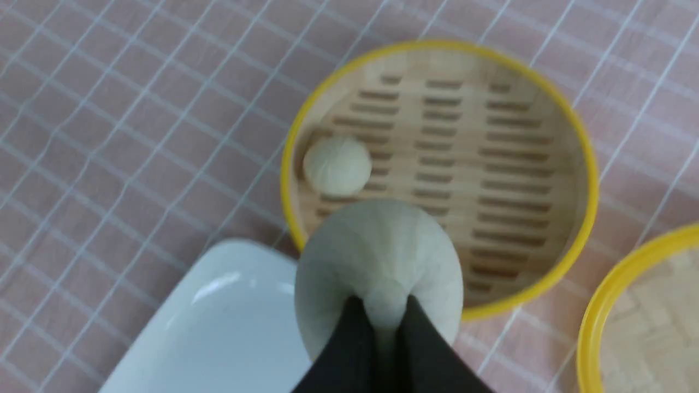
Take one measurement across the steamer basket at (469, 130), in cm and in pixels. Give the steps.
Actual size ≈ 22.1 cm
Edges: (300, 110), (589, 230)
Size in the image = √((589 - 300)² + (230 - 110)²) = 313 px
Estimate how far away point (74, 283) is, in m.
0.439
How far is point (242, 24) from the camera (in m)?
0.478
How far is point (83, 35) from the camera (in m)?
0.503
